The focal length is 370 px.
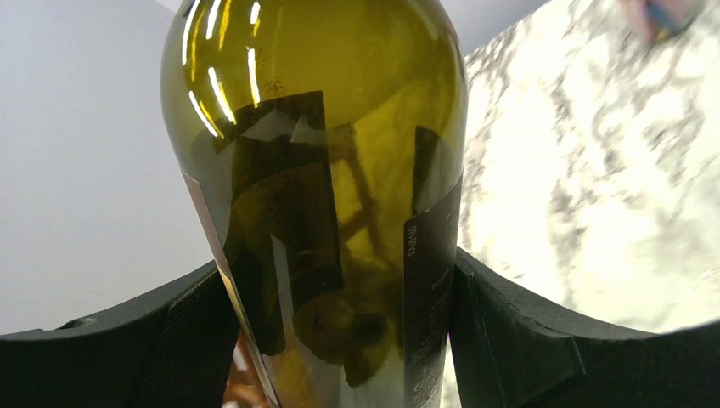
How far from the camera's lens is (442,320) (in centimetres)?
10.8

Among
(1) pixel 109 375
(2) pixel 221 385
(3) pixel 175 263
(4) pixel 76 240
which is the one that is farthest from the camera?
(3) pixel 175 263

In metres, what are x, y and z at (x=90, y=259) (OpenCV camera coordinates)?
(-0.419, 0.078, 0.558)

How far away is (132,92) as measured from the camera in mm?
648

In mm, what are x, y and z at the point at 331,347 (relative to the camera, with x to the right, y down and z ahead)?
(-8, 33, 88)

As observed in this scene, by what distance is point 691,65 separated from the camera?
0.32m

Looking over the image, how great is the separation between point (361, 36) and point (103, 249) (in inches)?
25.92

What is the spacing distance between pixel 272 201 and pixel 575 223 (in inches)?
13.69

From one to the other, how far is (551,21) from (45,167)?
0.76m

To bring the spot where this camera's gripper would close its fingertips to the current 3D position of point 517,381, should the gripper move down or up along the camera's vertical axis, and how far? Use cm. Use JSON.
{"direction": "down", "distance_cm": 1.7}

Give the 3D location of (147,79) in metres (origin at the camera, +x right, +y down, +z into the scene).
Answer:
(-0.396, -0.236, 0.668)

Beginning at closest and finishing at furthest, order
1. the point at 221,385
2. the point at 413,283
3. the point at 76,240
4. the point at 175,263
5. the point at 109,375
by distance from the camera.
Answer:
1. the point at 109,375
2. the point at 413,283
3. the point at 221,385
4. the point at 76,240
5. the point at 175,263

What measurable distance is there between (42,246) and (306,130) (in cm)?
65.5

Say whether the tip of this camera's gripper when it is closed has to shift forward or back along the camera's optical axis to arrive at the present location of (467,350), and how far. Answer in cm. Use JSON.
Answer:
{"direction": "back", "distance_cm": 3.9}

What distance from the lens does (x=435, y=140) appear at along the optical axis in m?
0.07

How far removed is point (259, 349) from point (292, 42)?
0.08m

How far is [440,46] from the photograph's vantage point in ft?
0.23

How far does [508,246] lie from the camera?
1.289 feet

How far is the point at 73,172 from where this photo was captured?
1.871 ft

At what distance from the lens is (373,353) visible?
0.09 meters

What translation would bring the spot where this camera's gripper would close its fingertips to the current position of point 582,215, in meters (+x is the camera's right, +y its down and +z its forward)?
(0.211, -0.012, 0.192)

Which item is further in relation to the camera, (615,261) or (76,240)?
(76,240)

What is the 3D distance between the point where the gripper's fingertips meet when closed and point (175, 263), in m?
0.58

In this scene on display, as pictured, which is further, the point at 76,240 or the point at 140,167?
the point at 140,167

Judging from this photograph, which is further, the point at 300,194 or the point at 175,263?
the point at 175,263

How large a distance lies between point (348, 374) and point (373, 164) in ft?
0.18

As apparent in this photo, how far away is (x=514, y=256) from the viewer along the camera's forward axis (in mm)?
382
